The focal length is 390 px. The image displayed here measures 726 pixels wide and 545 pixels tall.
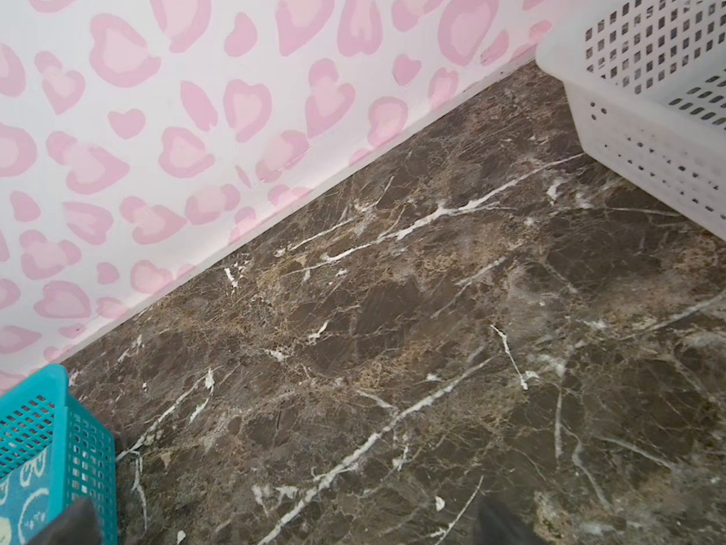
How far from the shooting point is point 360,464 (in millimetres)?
317

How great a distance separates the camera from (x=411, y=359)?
35.5cm

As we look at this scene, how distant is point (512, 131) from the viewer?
46.6cm

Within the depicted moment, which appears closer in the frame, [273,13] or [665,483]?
[665,483]

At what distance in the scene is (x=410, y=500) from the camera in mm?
295

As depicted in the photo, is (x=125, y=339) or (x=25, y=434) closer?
(x=25, y=434)

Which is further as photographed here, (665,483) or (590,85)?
(590,85)

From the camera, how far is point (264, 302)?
0.437 meters

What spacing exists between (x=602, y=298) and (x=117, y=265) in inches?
20.89

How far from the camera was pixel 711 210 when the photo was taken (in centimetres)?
32.1

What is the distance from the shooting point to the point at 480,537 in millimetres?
96

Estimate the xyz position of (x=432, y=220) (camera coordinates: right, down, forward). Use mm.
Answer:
(67, -49, 432)

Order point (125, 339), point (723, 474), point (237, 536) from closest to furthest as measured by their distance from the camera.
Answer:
point (723, 474)
point (237, 536)
point (125, 339)

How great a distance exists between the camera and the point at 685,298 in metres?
0.330

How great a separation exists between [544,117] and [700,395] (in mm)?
282

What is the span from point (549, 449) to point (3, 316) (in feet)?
2.091

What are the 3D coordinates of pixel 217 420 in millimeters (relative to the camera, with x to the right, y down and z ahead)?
(-151, 143, 372)

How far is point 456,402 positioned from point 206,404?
0.248 m

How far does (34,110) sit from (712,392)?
587 mm

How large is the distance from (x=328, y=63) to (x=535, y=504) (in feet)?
1.410

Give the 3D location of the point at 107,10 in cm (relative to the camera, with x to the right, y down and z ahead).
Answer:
(-23.2, -22.3, 32.8)

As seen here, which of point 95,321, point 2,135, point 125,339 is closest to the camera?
point 2,135

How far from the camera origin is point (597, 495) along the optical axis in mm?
275
